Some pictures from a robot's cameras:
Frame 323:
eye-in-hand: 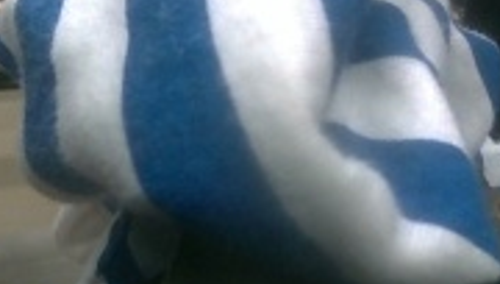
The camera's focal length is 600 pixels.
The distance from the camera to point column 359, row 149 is 67 millimetres.
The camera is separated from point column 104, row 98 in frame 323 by 65 millimetres.
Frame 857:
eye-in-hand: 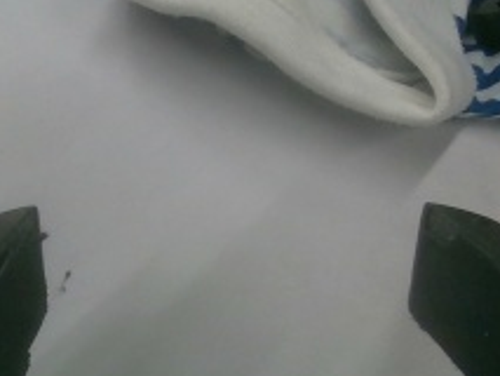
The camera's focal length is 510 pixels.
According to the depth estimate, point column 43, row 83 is 163 millimetres from the camera.
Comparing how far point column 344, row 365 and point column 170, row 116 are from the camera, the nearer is point column 344, row 365.
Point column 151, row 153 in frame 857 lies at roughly 155 millimetres from the camera.
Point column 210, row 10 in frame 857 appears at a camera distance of 142 millimetres.
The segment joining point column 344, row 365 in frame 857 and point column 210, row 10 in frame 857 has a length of 100 millimetres.
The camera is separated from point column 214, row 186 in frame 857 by 152 millimetres.
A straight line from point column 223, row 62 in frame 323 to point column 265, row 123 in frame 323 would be 7 millimetres long.
